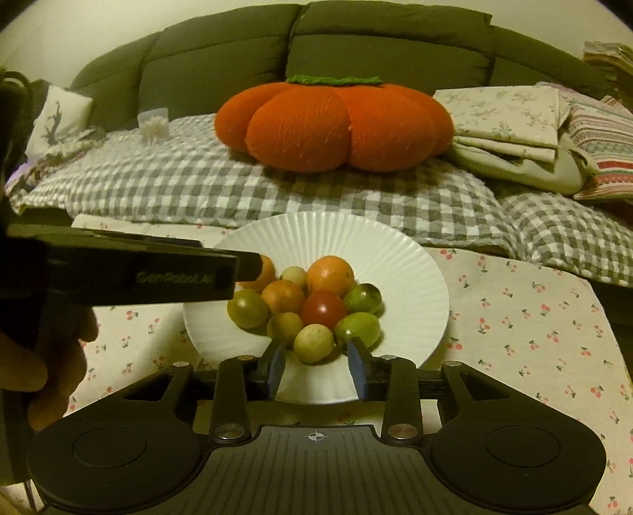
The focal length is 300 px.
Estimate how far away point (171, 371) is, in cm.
8.1
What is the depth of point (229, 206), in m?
0.350
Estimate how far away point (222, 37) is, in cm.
69.0
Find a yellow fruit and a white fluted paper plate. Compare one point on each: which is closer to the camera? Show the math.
Yellow fruit: pixel (313, 343), depth ≈ 18.6 cm
White fluted paper plate: pixel (396, 254), depth ≈ 26.8 cm
Comparison: 18.6 < 26.8
Answer: yellow fruit
